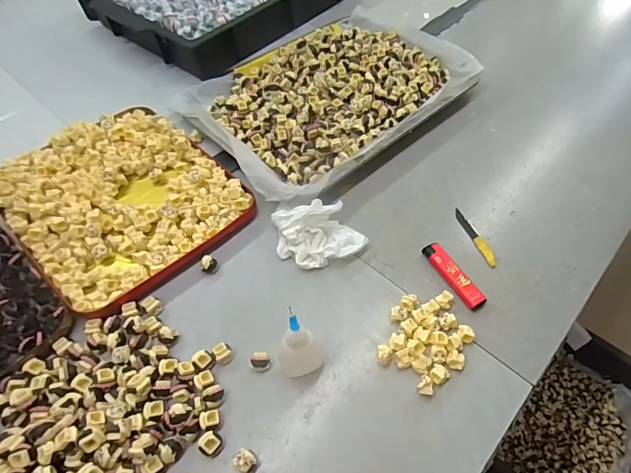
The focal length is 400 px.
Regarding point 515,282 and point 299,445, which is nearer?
point 299,445

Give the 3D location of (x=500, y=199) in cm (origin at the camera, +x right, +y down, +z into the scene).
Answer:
(21.5, -4.3, 44.1)

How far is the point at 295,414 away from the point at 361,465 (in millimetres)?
65

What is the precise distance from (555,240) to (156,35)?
0.571 metres

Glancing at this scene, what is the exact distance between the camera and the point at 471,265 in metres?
0.388

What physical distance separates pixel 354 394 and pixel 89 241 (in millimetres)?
300

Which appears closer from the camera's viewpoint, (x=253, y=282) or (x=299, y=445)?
(x=299, y=445)

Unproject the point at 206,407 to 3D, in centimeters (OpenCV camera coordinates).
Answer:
(-8.5, 13.7, 32.0)

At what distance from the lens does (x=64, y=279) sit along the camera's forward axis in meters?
0.393

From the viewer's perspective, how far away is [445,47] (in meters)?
0.583

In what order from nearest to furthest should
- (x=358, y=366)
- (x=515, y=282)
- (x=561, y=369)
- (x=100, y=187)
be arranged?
(x=358, y=366), (x=515, y=282), (x=100, y=187), (x=561, y=369)

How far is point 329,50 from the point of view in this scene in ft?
1.962

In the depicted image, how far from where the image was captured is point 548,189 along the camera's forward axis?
44.9 cm

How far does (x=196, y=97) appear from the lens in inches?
22.07

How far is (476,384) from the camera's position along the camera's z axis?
1.045ft

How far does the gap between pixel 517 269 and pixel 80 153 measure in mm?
501

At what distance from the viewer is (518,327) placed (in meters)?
0.346

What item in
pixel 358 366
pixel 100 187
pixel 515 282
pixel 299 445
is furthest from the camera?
pixel 100 187

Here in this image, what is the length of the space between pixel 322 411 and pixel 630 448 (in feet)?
2.921

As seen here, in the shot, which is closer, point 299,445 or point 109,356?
point 299,445

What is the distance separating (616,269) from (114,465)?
6.762 ft

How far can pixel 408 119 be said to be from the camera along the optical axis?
49.2 cm

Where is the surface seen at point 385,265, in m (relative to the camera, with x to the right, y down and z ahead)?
(0.072, 0.030, 0.398)
